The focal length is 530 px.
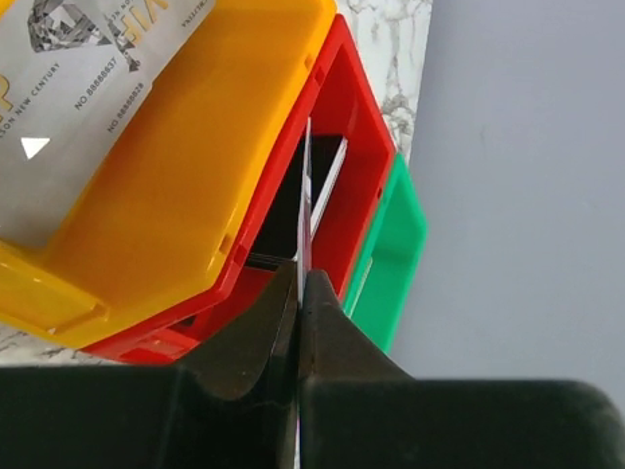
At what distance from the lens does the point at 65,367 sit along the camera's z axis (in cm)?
3.4

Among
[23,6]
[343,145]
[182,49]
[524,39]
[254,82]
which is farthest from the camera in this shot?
[524,39]

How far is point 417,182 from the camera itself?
2.078 ft

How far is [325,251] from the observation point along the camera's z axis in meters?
0.32

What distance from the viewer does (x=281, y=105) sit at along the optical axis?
219mm

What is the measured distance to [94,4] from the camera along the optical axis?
19.4 cm

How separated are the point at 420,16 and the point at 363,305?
32.1 centimetres

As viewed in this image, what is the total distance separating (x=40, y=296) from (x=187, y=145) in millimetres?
83

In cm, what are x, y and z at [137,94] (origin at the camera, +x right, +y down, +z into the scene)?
(-7.5, -6.0, 22.4)

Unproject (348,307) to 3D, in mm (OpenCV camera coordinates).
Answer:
(22, 43, 318)

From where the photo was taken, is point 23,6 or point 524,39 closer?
point 23,6

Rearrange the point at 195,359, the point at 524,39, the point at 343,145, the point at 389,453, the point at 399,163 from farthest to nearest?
the point at 524,39 > the point at 399,163 > the point at 343,145 > the point at 195,359 > the point at 389,453

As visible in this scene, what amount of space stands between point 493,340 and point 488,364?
3.1cm

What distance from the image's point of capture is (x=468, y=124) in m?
0.60

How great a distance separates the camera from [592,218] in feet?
1.80

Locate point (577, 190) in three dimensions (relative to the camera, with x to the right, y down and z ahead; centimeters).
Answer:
(28.2, -4.7, 55.2)

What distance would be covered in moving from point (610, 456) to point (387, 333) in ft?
1.28

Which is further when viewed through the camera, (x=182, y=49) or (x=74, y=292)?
(x=182, y=49)

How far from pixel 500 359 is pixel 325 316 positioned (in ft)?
1.87

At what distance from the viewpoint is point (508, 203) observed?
58.7cm

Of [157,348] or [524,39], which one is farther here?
[524,39]

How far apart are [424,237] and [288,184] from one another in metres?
0.17

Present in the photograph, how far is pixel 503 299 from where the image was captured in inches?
23.76
